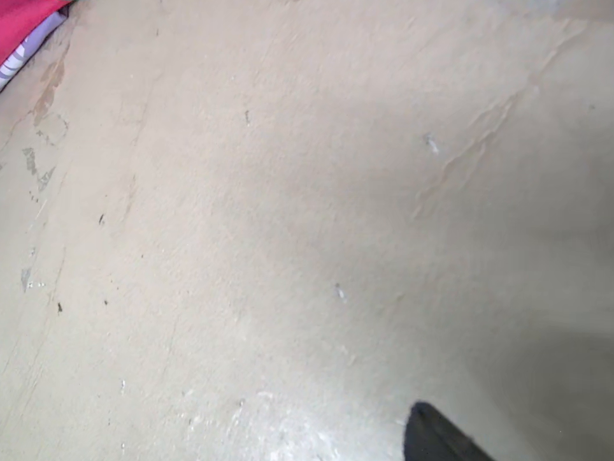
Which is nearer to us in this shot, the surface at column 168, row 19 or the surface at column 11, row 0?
The surface at column 168, row 19.
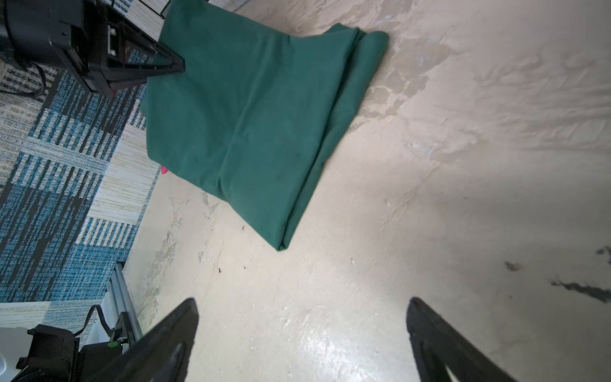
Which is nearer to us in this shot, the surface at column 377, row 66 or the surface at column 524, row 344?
The surface at column 524, row 344.
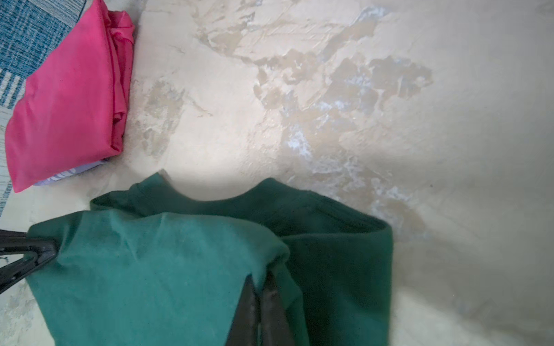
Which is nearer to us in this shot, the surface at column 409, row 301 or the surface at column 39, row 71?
The surface at column 409, row 301.
